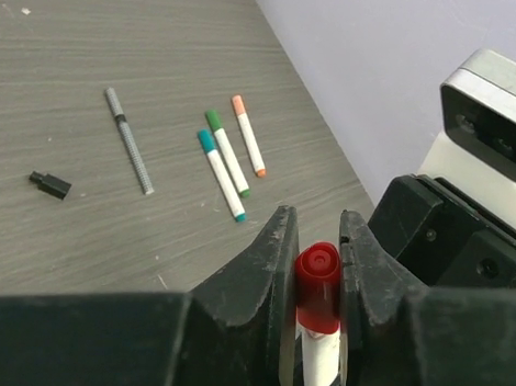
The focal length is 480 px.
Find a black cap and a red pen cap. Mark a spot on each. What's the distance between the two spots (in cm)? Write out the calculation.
Black cap: at (49, 184), depth ≈ 42.0 cm
Red pen cap: at (317, 274), depth ≈ 12.0 cm
Gap across the image ≈ 24.2 cm
Depth gap = 42.0 - 12.0 = 30.0 cm
Distance = √(gap across the image² + depth gap²) = √(24.2² + 30.0²) = 38.5 cm
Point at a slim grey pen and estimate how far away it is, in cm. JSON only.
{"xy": [129, 139], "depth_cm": 50.1}
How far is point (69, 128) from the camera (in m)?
0.47
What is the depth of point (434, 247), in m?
0.20
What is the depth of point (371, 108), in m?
0.76
